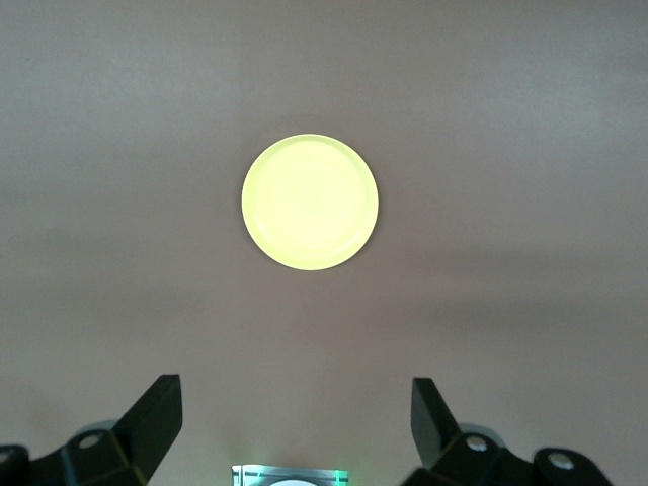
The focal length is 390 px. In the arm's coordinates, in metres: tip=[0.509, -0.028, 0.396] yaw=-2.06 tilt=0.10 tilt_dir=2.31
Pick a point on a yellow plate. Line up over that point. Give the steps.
Yellow plate: at (309, 201)
Spot straight below the gripper: (325, 227)
Offset right in the image ≈ -0.022 m
Offset up in the image ≈ 0.036 m
Image right, in the arm's axes = (cos(yaw), sin(yaw)) = (cos(-2.06), sin(-2.06)) = (-0.470, -0.883)
Image up, in the arm's axes = (-sin(yaw), cos(yaw)) = (0.883, -0.470)
Move = offset right · image right + offset up · image up = -0.022 · (-0.470, -0.883) + 0.036 · (0.883, -0.470) = (0.042, 0.003) m
New position = tip + move = (0.509, -0.028) + (0.042, 0.003) = (0.551, -0.025) m
Distance to move = √(0.042² + 0.003²) = 0.042 m
Lined up before the move (within 0.02 m)? 0.042 ≥ 0.02, so no
